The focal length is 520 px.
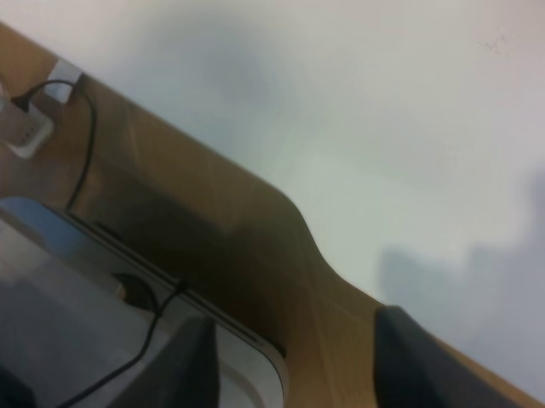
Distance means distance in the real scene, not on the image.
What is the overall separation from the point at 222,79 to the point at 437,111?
0.128 m

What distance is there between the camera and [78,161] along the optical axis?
104.5cm

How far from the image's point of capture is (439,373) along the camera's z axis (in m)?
0.086

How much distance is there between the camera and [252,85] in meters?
0.313

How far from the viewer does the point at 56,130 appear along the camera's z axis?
1.059 m

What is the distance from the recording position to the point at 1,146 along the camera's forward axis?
1.060m

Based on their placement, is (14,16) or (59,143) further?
(59,143)

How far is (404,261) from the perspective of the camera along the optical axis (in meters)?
0.291

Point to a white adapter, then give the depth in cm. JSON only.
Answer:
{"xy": [26, 131], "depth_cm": 105.6}

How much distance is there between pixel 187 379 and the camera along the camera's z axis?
91 millimetres

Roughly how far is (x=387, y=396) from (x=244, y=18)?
267 millimetres

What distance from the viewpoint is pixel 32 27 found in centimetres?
33.4

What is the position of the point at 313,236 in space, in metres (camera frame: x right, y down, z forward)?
(0.023, 0.018, 0.299)

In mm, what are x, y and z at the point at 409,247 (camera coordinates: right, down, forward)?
(75, 24, 292)

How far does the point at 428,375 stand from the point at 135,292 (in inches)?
19.35

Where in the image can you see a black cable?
(91, 142)

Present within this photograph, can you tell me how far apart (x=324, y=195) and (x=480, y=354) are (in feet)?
0.392

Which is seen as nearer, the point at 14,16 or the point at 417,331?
the point at 417,331

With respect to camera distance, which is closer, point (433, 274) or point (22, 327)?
point (433, 274)
